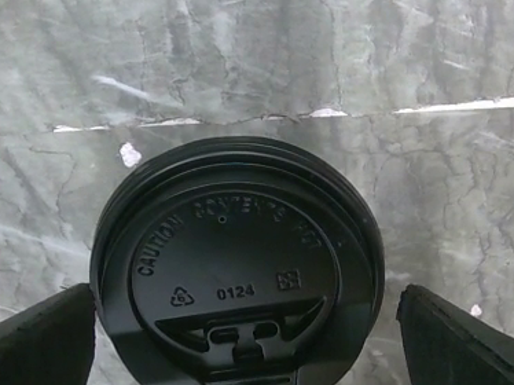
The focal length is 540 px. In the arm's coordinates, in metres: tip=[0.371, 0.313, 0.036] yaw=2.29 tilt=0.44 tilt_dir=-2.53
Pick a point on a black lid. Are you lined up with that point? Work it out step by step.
Black lid: at (237, 270)
Going straight down, the gripper lands at: (245, 284)
Error right in the picture ≈ -0.002 m
Error up in the picture ≈ 0.005 m
Picture right, in the arm's axes = (cos(yaw), sin(yaw)) = (cos(2.29), sin(2.29)) = (-0.659, 0.752)
Picture up, in the arm's axes = (-sin(yaw), cos(yaw)) = (-0.752, -0.659)
Move = error right · picture right + error up · picture up = -0.002 · (-0.659, 0.752) + 0.005 · (-0.752, -0.659) = (-0.002, -0.005) m
Target = tip + move = (0.371, 0.313) + (-0.002, -0.005) = (0.369, 0.308) m
Length of the move = √((-0.002)² + (-0.005)²) = 0.005 m
Lined up (within 0.02 m)? 0.005 < 0.02, so yes
